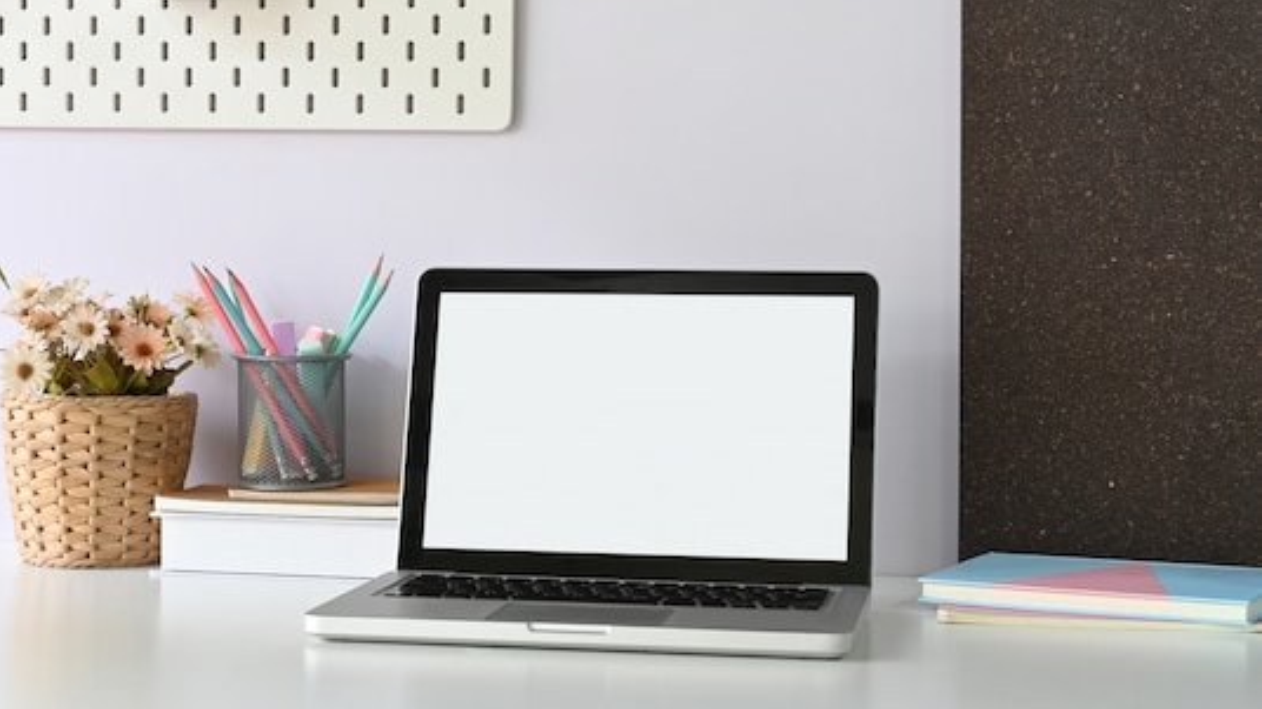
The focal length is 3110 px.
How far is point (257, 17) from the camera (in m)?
2.21
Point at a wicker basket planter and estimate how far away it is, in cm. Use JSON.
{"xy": [93, 474], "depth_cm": 211.9}
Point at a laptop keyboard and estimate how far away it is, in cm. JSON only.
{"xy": [610, 592], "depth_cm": 193.3}
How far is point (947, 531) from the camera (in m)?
2.13
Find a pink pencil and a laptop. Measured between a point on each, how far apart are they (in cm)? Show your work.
Pink pencil: pixel (253, 373), depth ≈ 212.1 cm
Laptop: pixel (632, 462), depth ≈ 200.2 cm
Gap in the image plane ≈ 26.0 cm
Depth gap = 212.1 − 200.2 = 11.9 cm
Distance = √(gap in the image plane² + depth gap²) = √(26.0² + 11.9²) = 28.6 cm
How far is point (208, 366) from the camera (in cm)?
217.6
